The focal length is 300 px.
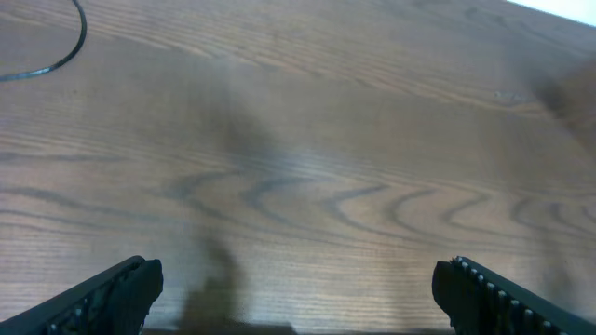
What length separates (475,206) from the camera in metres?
0.490

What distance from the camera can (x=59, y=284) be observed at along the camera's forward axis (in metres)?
0.314

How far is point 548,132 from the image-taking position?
602 mm

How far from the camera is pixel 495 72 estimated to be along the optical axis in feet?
2.053

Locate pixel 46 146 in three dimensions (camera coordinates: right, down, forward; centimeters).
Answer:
(-30.4, -2.6, 35.7)

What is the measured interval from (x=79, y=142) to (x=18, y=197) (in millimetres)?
85

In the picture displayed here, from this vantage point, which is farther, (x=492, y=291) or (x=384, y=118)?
(x=384, y=118)

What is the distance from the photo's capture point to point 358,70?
528mm

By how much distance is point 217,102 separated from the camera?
43.6cm

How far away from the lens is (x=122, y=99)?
0.401 meters

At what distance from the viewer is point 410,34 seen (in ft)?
1.962

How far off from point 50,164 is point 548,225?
746mm

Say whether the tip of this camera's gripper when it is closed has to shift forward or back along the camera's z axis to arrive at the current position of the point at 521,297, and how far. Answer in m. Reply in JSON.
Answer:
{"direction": "back", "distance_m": 0.030}

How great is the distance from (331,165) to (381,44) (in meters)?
0.280

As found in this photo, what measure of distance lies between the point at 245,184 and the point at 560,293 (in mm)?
518

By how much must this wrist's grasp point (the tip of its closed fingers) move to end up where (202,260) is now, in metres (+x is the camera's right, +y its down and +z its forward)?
(-0.115, 0.076, 0.263)

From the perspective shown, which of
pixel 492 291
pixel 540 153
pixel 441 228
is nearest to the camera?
pixel 492 291

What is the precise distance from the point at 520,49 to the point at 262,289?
0.752 metres

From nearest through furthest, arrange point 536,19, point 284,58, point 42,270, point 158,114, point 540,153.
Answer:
point 42,270 < point 158,114 < point 284,58 < point 540,153 < point 536,19

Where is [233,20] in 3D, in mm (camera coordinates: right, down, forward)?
(-111, -245, 497)

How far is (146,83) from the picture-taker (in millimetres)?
419

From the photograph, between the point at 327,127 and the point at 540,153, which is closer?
the point at 327,127

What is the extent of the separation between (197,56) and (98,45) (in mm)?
134

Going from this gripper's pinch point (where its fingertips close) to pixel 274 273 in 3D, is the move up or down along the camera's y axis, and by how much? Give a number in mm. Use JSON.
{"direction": "down", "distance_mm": 96}

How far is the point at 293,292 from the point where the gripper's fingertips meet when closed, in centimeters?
30.1

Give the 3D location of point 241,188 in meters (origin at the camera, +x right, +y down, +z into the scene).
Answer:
(-0.078, 0.027, 0.401)

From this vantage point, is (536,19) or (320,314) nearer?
(320,314)
